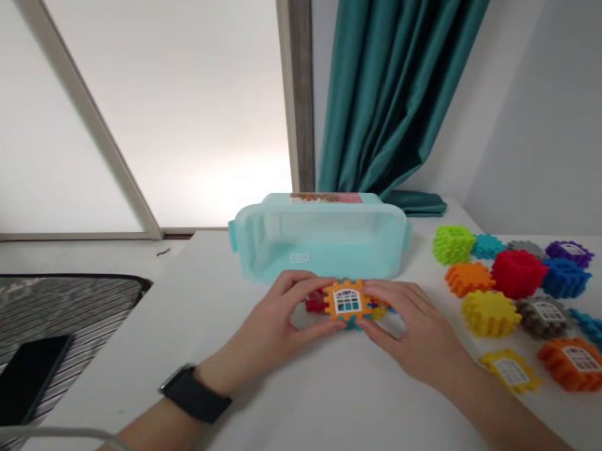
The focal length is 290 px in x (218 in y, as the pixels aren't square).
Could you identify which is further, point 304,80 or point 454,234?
point 304,80

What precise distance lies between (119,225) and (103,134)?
28.88 inches

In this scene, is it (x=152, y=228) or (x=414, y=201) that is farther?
(x=152, y=228)

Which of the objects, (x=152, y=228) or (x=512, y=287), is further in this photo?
(x=152, y=228)

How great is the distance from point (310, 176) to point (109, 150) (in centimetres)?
82.2

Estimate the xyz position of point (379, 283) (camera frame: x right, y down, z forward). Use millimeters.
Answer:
(90, 85, 338)

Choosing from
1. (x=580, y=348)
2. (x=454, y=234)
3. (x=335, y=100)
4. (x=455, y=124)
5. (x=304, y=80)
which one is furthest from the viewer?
(x=455, y=124)

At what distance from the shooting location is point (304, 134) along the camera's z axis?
1014mm

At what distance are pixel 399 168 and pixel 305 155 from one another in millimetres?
362

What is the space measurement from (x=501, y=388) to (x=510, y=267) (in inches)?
7.82

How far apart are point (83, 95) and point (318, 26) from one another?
862mm

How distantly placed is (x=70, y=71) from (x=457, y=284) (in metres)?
1.351

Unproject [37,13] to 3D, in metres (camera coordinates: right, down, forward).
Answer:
(-0.739, -0.795, 0.792)

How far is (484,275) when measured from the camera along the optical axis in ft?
1.396

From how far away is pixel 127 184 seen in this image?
4.582ft

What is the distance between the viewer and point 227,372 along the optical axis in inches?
12.75

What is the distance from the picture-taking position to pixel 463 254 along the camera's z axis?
1.576 feet

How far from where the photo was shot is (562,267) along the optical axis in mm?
426

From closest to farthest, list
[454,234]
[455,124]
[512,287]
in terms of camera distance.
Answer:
[512,287] → [454,234] → [455,124]

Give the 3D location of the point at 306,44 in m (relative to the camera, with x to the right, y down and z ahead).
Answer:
(0.011, -0.711, 0.759)

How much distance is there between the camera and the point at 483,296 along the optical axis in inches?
15.30

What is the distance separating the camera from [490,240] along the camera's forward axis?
51.5cm

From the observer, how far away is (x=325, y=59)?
0.802 m
